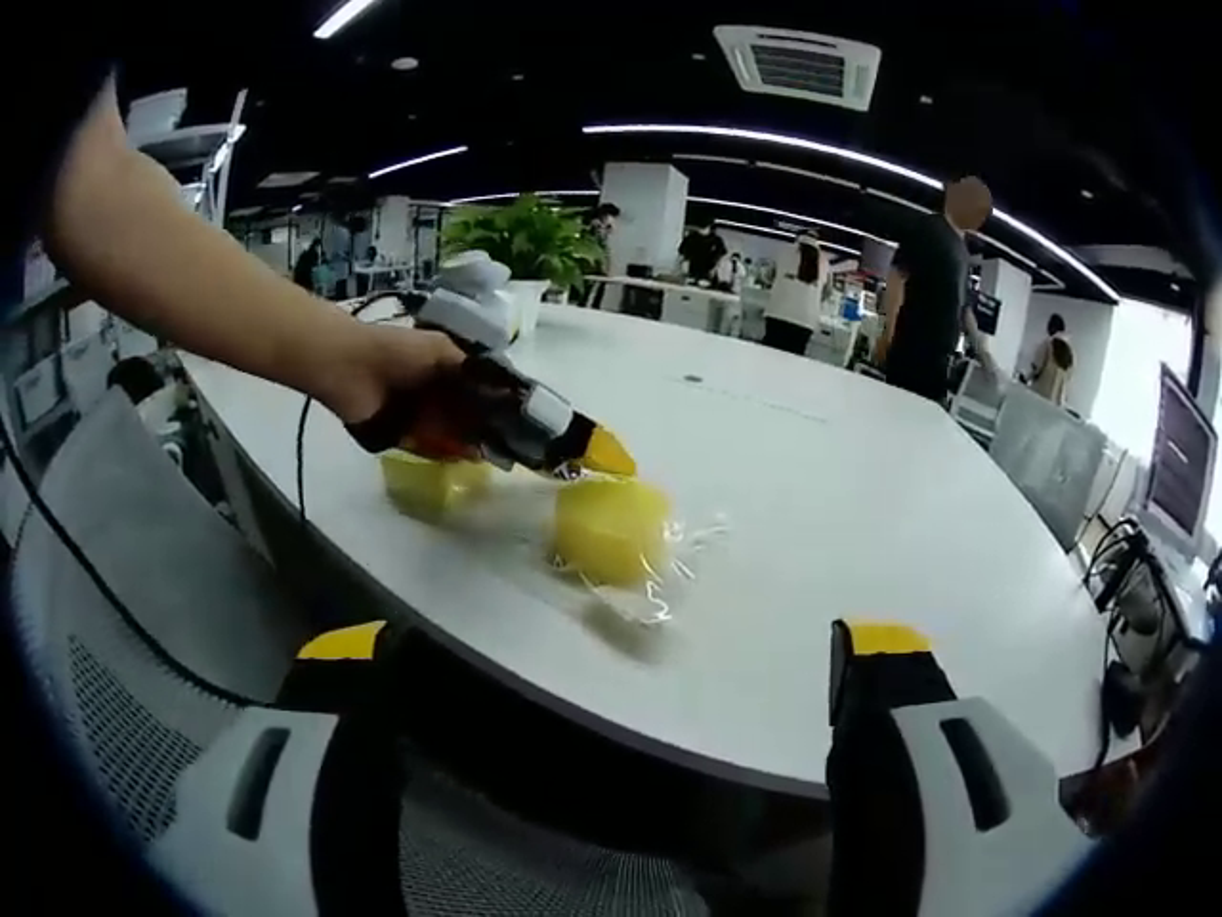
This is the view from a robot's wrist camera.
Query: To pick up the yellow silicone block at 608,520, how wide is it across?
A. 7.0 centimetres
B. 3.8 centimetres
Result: A
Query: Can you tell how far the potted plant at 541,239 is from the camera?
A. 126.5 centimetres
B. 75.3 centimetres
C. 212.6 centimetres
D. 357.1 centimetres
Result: B
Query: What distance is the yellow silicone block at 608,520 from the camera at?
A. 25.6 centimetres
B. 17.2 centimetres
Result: A
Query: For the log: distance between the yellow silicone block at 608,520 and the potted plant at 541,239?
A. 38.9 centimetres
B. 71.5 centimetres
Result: B
